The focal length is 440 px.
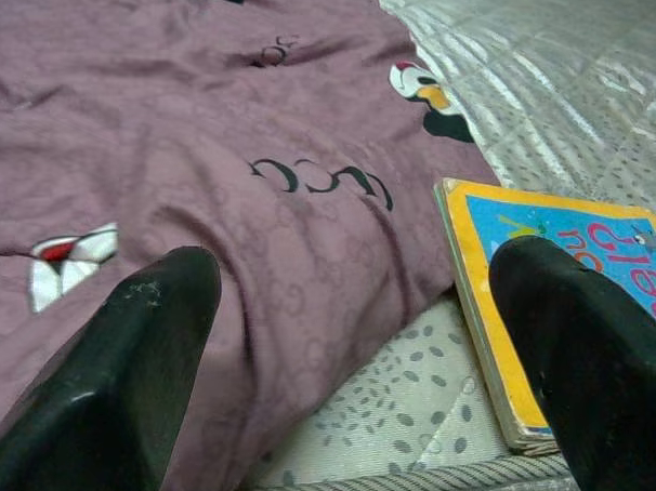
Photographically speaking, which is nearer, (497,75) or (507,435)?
(507,435)

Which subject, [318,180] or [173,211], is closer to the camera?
[173,211]

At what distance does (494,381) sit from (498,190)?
14.9 centimetres

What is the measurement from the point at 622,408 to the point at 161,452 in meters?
0.070

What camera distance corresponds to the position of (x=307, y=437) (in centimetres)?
20.0

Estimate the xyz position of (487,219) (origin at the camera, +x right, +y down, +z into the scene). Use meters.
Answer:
(0.106, -0.018, 0.292)

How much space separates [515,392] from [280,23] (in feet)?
1.427

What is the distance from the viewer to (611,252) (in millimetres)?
315

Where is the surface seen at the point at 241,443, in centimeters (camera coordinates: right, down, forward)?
(-2.8, 6.4, 14.2)

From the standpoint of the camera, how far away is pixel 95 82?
332 mm

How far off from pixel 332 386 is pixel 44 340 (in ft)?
0.367

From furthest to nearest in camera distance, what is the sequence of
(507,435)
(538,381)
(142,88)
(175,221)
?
(142,88) > (507,435) > (175,221) > (538,381)

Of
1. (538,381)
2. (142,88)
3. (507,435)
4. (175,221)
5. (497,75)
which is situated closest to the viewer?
(538,381)

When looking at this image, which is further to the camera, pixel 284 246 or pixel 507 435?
pixel 507 435

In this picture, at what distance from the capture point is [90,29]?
0.410 m

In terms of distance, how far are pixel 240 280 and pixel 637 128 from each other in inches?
20.97

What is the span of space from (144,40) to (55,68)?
9.6 cm

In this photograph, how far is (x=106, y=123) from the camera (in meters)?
0.298

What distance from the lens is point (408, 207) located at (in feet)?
0.822

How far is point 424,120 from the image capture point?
0.379 m

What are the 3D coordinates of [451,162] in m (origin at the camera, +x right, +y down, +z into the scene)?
(0.096, -0.064, 0.341)

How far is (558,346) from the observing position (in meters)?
0.076

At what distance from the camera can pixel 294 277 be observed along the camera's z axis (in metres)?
0.170
